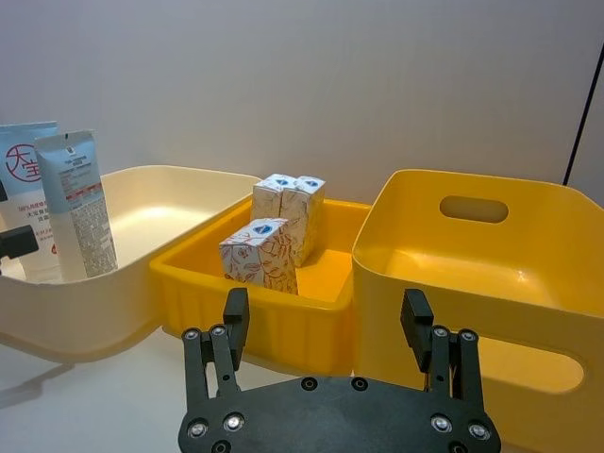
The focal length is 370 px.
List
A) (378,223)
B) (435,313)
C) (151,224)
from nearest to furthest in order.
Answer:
(435,313) < (378,223) < (151,224)

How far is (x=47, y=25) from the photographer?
1.990 feet

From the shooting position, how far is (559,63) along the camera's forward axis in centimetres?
39.0

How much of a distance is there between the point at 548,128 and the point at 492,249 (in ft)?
0.509

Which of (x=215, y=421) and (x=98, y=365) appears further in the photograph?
(x=98, y=365)

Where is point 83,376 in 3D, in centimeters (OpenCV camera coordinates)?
(-17.7, 12.1, 29.6)

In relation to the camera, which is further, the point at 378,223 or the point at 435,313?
the point at 378,223

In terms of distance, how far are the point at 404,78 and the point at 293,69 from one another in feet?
0.475

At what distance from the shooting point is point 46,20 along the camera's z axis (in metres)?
0.603

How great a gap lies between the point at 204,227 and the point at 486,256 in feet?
1.157

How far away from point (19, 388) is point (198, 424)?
264mm

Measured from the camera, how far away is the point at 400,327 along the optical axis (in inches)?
9.14

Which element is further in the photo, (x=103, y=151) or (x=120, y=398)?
(x=103, y=151)

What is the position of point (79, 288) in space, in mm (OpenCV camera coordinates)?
(-170, 47, 280)

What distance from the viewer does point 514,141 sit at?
0.431 meters

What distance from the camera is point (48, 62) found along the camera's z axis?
0.637m

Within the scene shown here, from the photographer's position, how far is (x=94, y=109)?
2.091 ft

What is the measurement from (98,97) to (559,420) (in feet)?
2.385

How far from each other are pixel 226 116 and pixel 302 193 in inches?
8.41

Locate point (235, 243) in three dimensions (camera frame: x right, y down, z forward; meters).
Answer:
(-0.053, 0.014, 0.289)

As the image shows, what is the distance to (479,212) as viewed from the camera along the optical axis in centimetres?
47.1

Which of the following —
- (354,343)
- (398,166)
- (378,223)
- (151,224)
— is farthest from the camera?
(151,224)

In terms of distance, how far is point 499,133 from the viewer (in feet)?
1.422
